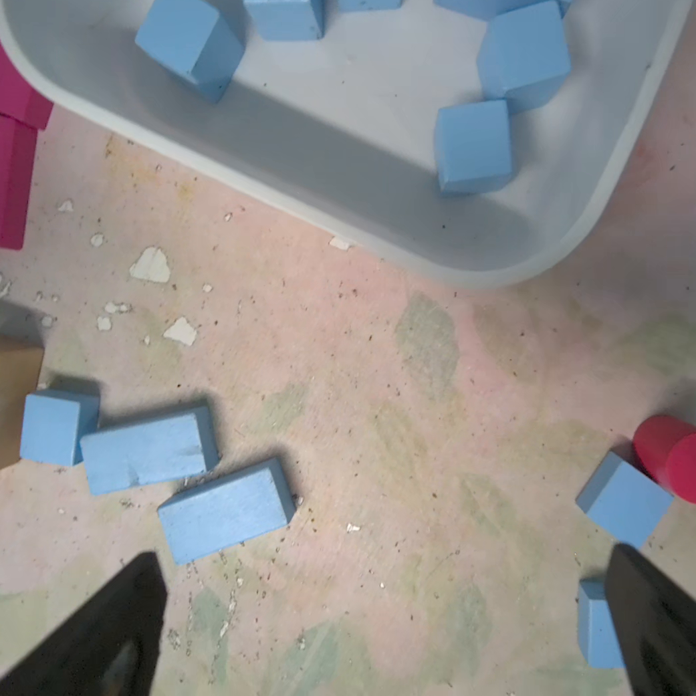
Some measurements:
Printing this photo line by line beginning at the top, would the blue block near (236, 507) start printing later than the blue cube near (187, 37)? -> yes
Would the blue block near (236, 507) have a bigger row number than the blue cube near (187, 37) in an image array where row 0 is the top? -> yes
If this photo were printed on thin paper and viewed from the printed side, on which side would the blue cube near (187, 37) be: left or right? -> left
